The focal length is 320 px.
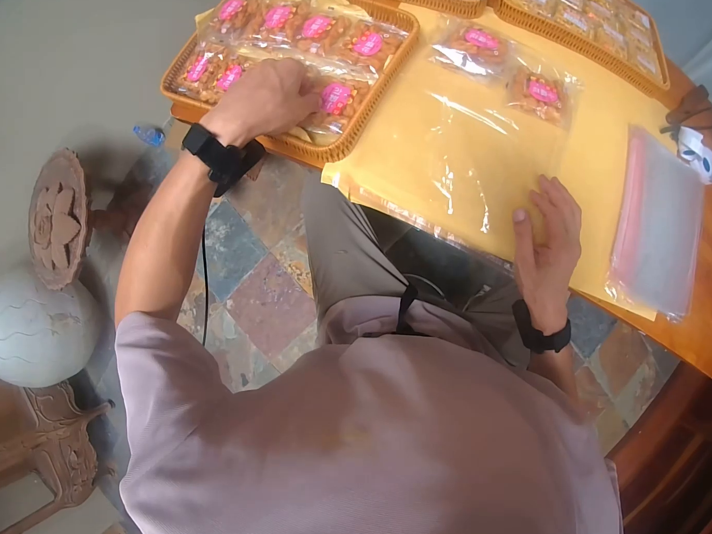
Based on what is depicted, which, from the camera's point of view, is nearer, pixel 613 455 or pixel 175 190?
pixel 175 190

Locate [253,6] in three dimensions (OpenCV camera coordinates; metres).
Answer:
(-0.169, -0.402, 0.351)

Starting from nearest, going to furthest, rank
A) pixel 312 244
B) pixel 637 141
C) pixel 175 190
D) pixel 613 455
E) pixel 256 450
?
1. pixel 256 450
2. pixel 175 190
3. pixel 637 141
4. pixel 312 244
5. pixel 613 455

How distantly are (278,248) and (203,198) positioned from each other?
92.8 centimetres

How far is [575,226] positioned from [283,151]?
1.222 feet

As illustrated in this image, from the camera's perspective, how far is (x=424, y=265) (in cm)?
110.8

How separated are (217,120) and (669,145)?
0.656 meters

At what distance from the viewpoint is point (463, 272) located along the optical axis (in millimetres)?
1063

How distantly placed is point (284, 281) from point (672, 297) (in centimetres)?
114.2

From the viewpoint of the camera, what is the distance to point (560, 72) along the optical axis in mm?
331

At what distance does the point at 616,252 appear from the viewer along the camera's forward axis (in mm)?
328

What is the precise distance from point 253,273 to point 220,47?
2.953 feet

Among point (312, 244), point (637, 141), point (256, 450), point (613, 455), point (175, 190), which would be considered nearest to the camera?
point (256, 450)

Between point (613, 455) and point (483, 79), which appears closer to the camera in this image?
point (483, 79)

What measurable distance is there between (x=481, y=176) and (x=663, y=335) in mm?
403

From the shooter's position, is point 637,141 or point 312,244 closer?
point 637,141

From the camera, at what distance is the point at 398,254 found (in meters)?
1.117

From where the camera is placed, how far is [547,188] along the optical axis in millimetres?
320

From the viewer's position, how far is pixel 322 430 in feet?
0.729

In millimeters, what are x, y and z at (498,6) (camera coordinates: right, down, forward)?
(207, -401, 328)

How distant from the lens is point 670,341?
0.313 meters

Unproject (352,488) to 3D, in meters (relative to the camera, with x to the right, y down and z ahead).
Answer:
(-0.005, 0.139, 0.165)

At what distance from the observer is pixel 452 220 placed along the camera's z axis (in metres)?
0.368
